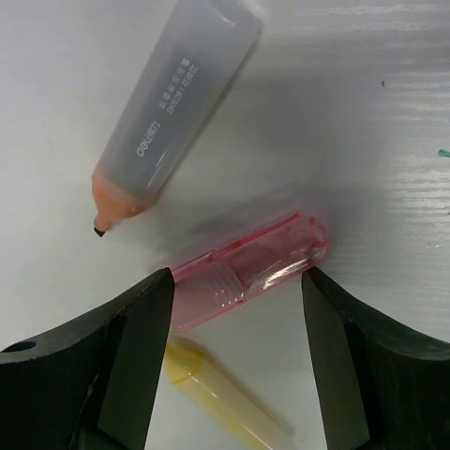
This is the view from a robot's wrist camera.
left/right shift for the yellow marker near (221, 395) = 10mm to the left
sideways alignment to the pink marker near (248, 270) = 5mm to the right
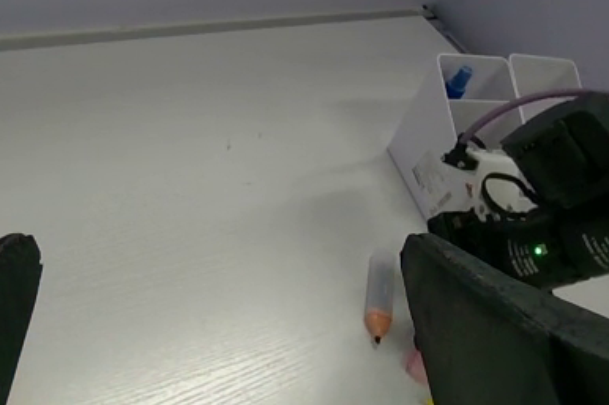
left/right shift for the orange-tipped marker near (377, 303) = 130mm to the right
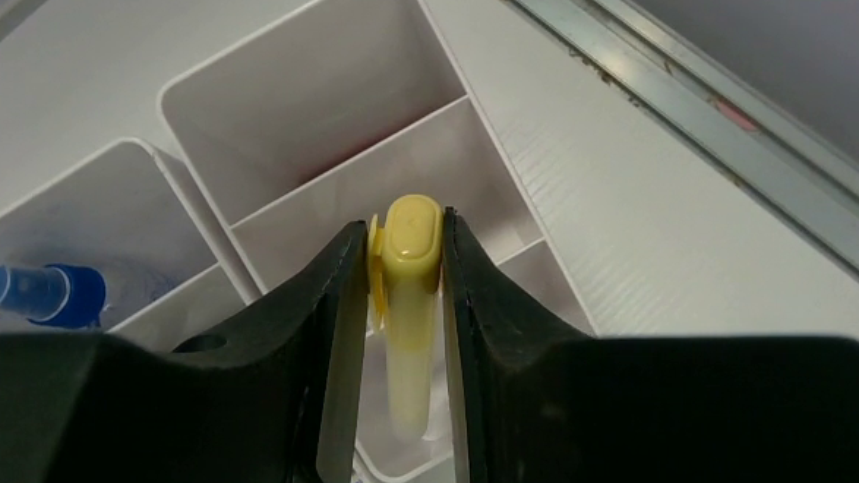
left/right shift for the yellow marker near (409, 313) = 1mm to the right
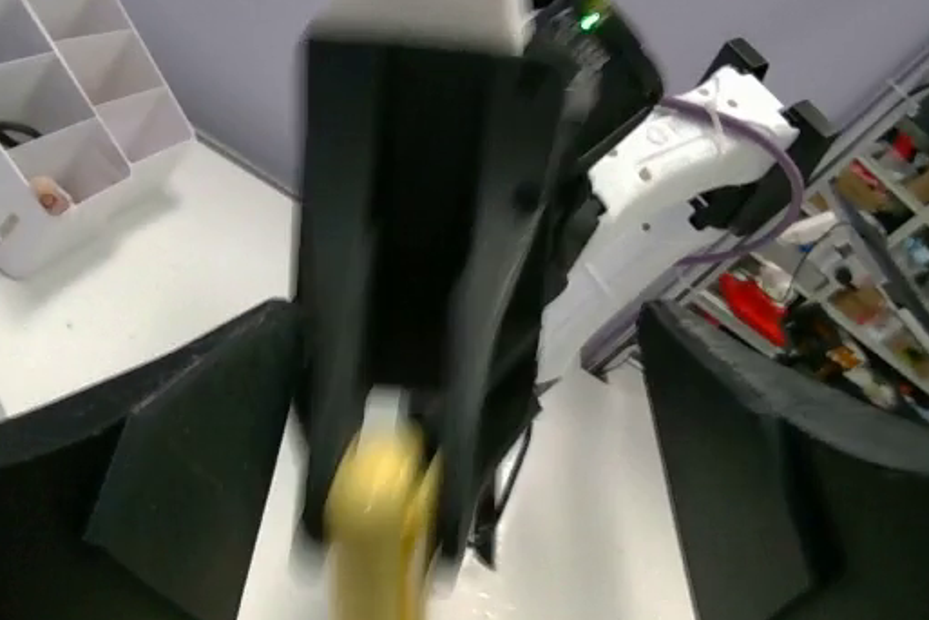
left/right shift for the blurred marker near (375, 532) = 15mm to the left
